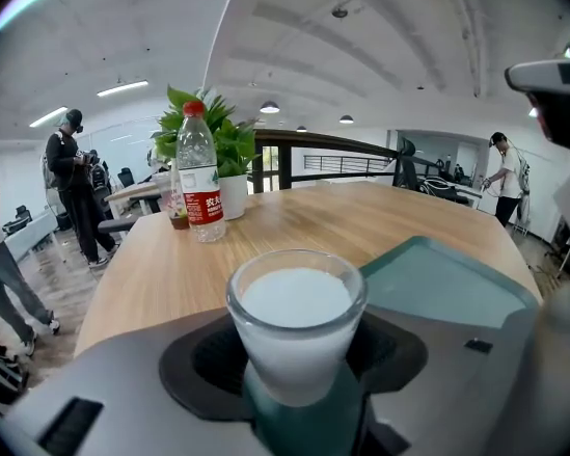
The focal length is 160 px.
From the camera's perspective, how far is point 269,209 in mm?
442

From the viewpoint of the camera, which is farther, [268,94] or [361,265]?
[268,94]

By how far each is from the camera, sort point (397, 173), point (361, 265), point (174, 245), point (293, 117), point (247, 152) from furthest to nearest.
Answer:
point (293, 117) → point (397, 173) → point (247, 152) → point (174, 245) → point (361, 265)

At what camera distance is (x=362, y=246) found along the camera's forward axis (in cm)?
24.9

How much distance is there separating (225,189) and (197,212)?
0.101 m

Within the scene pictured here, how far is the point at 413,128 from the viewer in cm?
366.0

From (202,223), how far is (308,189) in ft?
1.725

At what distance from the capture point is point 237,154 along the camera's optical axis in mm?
309

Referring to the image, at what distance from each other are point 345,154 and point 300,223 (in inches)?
288.05

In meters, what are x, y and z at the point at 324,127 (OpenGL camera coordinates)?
(1.769, 4.682, -6.390)

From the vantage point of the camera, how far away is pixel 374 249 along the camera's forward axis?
0.780 ft

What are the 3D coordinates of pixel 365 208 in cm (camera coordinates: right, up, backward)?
(24.5, 6.1, -43.8)

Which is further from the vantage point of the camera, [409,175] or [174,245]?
[409,175]

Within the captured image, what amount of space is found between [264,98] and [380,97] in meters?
4.255

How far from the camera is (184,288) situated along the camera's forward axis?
0.172 metres

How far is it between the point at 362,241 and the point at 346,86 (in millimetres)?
6411

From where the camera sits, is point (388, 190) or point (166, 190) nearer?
point (166, 190)

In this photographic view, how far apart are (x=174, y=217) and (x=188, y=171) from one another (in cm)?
14.7

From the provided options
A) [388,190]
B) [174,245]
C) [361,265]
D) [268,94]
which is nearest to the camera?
[361,265]

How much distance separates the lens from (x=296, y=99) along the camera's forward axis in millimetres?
5112

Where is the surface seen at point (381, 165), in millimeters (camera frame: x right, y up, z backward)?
(3623, 2386, -5089)

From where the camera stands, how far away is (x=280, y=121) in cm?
673.3

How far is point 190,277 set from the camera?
0.190m
